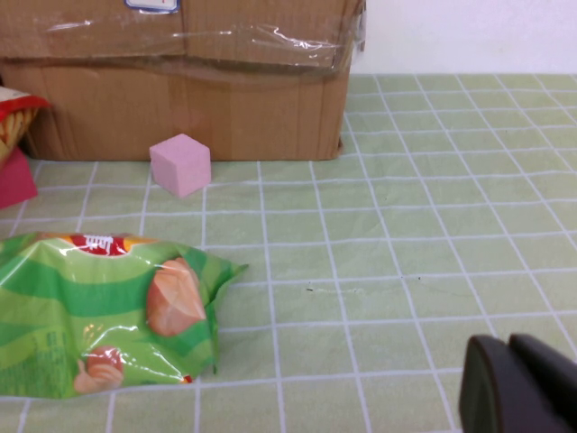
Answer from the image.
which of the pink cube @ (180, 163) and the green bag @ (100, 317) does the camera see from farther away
The pink cube.
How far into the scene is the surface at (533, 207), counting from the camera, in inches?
I'd estimate 18.8 in.
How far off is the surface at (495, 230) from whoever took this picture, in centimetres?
45.3 cm from the camera.
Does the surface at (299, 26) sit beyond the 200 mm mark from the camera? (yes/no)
yes
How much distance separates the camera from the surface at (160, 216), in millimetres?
It's roughly 450 mm from the lens.
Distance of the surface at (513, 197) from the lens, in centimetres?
It's 48.8 cm away.
